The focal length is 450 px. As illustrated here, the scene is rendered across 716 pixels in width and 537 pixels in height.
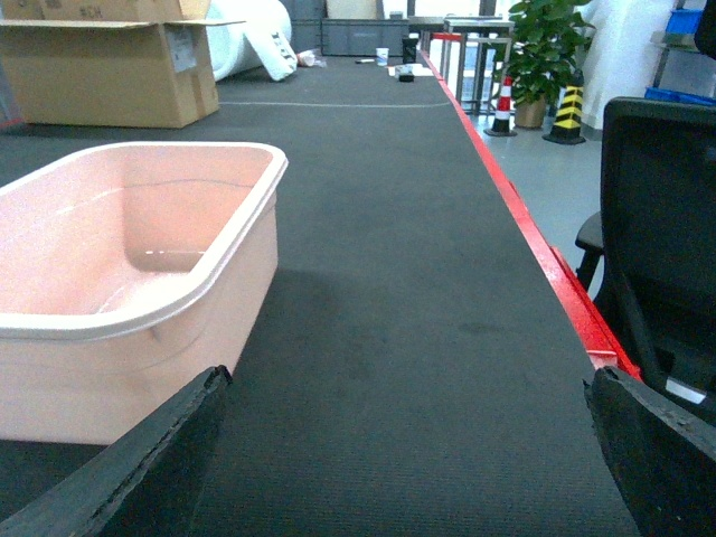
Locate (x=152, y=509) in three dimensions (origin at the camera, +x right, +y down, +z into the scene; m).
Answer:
(-0.036, 0.039, 0.075)

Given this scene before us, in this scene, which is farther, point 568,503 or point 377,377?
point 377,377

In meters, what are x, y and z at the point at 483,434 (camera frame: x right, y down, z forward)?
(0.092, 0.123, 0.352)

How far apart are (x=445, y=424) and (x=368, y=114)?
1186 millimetres

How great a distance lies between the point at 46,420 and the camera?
0.979 ft

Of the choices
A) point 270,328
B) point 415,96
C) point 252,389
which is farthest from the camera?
point 415,96

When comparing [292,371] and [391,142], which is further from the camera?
[391,142]

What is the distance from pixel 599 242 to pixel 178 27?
115.0 centimetres

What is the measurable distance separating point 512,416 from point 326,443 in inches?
6.01

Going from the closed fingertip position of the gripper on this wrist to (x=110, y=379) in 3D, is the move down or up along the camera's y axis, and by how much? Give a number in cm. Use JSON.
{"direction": "down", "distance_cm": 3.7}

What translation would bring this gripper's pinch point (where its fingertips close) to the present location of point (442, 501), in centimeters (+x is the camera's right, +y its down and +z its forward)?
(4.4, 13.1, 20.7)

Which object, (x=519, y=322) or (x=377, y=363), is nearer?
(x=377, y=363)

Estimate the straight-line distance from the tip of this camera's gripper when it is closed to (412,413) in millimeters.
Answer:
283

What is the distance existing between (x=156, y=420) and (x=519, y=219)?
2.281ft

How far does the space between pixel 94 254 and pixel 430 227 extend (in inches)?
17.38

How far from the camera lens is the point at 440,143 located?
107.9cm

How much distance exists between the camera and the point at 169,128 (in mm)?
1202

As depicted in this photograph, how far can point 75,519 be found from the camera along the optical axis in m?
0.062

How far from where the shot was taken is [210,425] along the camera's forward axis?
0.307 ft

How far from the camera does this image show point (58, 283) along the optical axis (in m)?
0.436

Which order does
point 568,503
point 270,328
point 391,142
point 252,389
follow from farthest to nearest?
point 391,142 → point 270,328 → point 252,389 → point 568,503

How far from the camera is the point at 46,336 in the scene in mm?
227

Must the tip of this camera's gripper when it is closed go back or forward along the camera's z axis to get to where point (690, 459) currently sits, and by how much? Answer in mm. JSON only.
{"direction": "back", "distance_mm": 31}

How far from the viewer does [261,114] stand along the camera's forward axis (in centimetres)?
136.3

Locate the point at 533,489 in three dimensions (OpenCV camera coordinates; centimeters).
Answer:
(11.8, 14.9, 31.5)

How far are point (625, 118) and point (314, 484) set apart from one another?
74.7cm

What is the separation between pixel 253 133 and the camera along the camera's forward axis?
1153 mm
